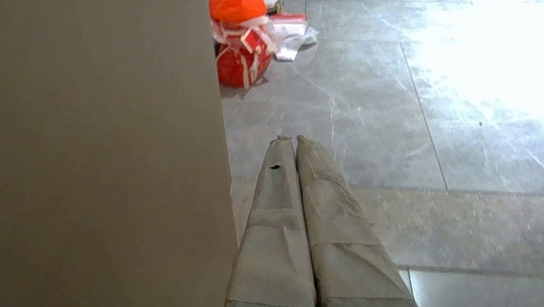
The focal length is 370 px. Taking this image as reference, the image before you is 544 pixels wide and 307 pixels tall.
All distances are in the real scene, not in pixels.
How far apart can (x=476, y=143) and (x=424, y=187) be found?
274 millimetres

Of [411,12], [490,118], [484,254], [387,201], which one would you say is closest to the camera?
[484,254]

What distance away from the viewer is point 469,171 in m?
1.094

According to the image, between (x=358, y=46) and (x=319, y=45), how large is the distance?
0.531 ft

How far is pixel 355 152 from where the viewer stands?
3.775ft

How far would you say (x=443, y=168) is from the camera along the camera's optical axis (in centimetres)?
110.2

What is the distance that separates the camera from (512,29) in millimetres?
1689

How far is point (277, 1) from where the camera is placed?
166.5 cm

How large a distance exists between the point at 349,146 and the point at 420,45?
0.713 metres

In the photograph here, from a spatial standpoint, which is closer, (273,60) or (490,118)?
(490,118)

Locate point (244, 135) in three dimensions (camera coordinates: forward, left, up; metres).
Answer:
(1.210, 0.089, 0.058)

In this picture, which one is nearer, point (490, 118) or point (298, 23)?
point (490, 118)

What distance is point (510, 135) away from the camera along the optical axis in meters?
1.201

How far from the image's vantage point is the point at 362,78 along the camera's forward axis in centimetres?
143.0

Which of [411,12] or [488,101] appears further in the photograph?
[411,12]

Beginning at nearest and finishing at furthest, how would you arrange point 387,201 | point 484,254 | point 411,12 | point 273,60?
point 484,254
point 387,201
point 273,60
point 411,12

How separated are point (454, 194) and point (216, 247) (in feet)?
2.456

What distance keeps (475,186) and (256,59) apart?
0.782 meters

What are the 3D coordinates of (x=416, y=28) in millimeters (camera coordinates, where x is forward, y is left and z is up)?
(1698, -641, 554)

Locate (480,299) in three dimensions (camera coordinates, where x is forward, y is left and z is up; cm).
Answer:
(82.7, -46.2, -32.4)

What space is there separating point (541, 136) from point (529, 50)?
559 millimetres

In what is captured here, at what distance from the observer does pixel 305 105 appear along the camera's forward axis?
1.319 meters

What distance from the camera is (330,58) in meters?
1.530
